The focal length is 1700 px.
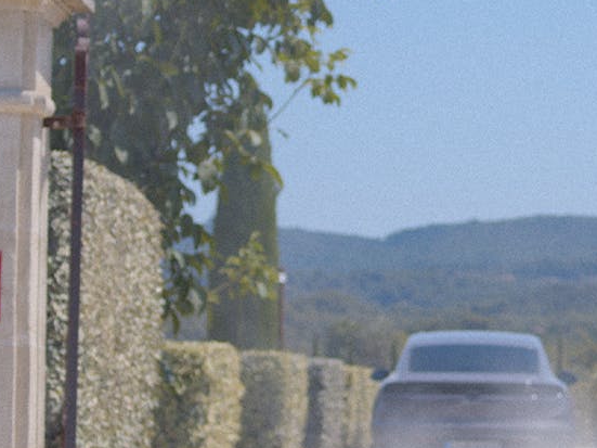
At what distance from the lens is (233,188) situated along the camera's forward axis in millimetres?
23931

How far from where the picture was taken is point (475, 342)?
17.8 m

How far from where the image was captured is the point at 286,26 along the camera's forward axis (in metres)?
12.0

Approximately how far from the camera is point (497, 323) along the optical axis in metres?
76.5

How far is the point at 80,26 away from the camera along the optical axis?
23.2ft

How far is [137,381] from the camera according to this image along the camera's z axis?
10.0 m

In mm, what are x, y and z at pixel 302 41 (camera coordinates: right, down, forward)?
(36, -1275, 12015)

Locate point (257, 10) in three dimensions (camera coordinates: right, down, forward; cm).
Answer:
(-27, -143, 1149)

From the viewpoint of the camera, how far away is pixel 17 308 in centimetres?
680

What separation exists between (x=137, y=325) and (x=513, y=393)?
7163 mm

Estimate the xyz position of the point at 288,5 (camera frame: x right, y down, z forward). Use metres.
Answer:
(-0.06, -1.49, 11.79)

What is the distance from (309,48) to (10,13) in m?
5.37

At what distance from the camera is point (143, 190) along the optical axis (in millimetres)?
11850

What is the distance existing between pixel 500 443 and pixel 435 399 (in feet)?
2.49

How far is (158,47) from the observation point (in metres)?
11.6
